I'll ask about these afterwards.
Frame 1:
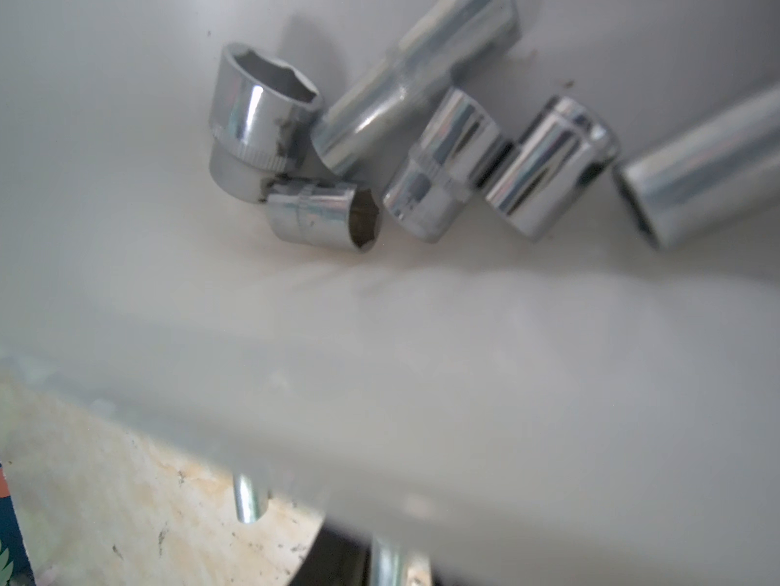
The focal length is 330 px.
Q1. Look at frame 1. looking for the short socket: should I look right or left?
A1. Left.

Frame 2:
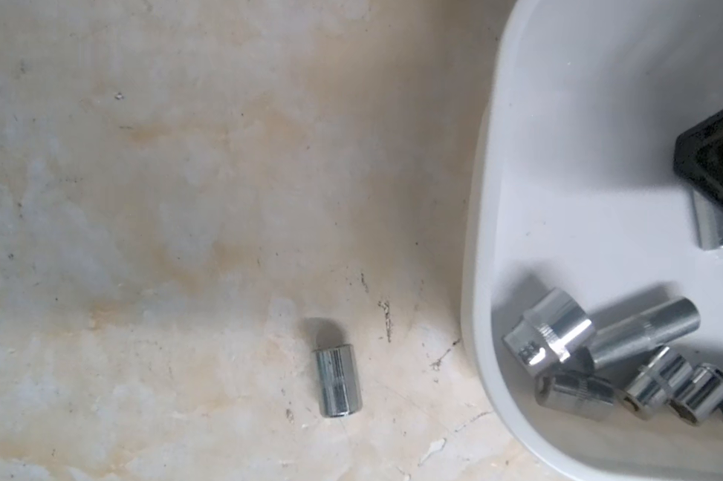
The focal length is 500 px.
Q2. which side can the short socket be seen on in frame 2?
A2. Right.

